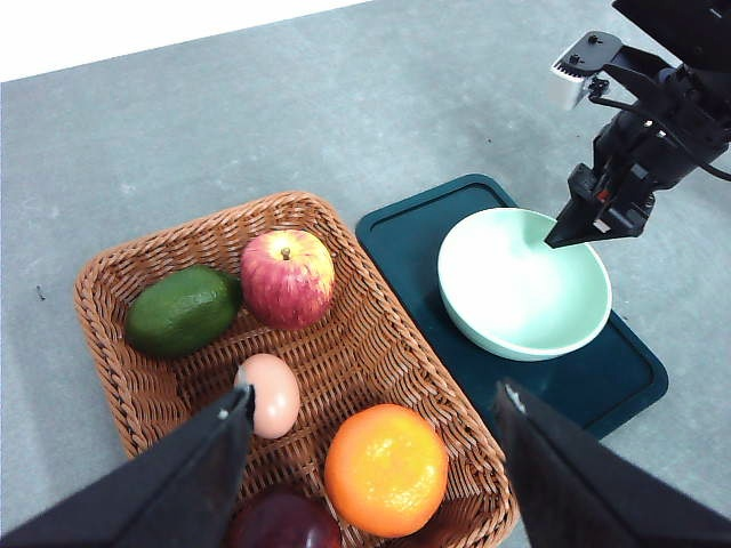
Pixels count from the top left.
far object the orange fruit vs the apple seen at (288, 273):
the apple
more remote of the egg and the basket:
the basket
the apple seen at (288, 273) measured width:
0.066 metres
